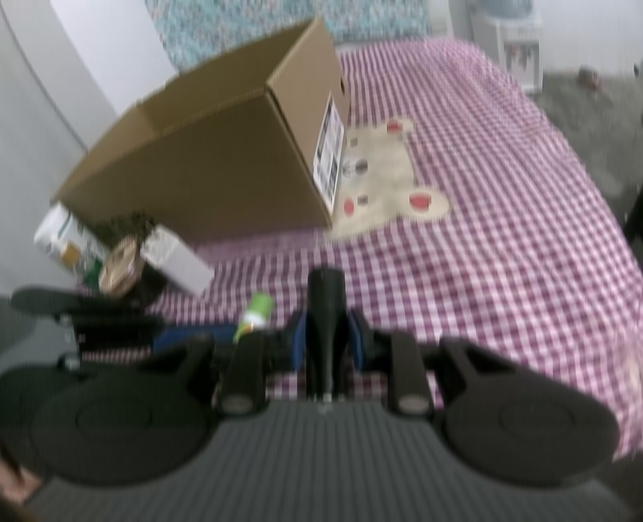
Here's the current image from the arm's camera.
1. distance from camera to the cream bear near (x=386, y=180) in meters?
about 0.241 metres
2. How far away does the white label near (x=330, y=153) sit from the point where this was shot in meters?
about 0.240 metres
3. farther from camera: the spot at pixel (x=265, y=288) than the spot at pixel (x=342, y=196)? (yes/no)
no
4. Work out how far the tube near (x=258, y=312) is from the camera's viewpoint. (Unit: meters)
about 0.187 metres
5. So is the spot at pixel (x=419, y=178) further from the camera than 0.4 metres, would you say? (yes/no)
no
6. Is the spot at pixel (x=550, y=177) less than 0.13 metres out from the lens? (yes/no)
no
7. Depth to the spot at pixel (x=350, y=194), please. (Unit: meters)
about 0.246 metres
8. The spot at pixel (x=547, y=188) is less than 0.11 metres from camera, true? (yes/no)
no
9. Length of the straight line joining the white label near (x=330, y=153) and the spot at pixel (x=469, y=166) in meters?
about 0.119 metres
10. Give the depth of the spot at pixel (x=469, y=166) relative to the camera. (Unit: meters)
about 0.222 metres
